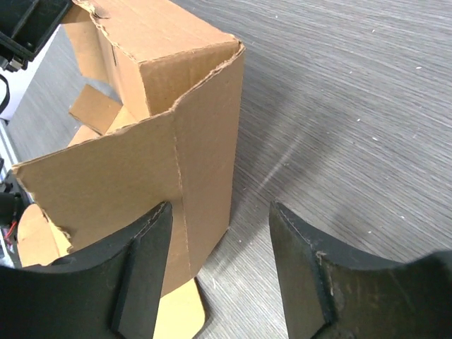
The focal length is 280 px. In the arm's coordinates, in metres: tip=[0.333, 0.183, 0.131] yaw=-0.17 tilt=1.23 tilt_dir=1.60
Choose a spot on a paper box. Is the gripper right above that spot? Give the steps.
Paper box: at (164, 146)
Going straight down, the gripper lands at: (285, 227)
Offset right in the image ≈ -0.010 m
Offset up in the image ≈ 0.025 m
Image right, in the arm's axes = (cos(yaw), sin(yaw)) = (cos(-0.17), sin(-0.17)) = (0.986, -0.169)
Image up, in the arm's axes = (-sin(yaw), cos(yaw)) = (0.169, 0.986)
Move = offset right × image right + offset up × image up = -0.010 × (0.986, -0.169) + 0.025 × (0.169, 0.986) = (-0.006, 0.026) m
Target = tip + move = (0.333, 0.183) + (-0.006, 0.026) = (0.327, 0.209) m
Length of the move = √((-0.006)² + 0.026²) = 0.027 m
Lined up (within 0.02 m)? 0.027 ≥ 0.02, so no
